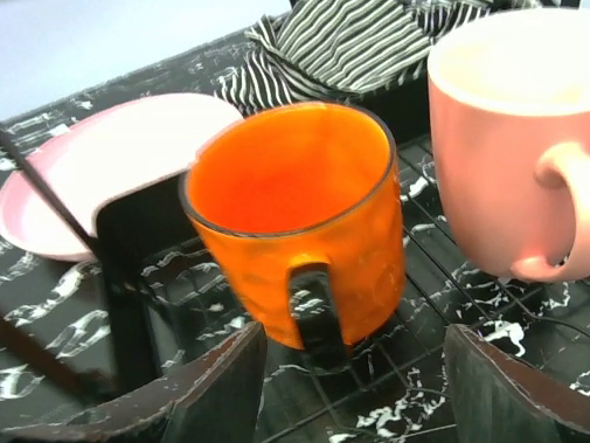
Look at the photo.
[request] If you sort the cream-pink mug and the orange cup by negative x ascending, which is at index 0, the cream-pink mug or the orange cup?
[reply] the cream-pink mug
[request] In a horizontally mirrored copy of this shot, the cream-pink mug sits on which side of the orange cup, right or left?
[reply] left
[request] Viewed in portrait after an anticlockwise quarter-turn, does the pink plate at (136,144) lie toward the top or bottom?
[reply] bottom
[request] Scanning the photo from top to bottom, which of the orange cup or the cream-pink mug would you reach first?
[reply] the cream-pink mug
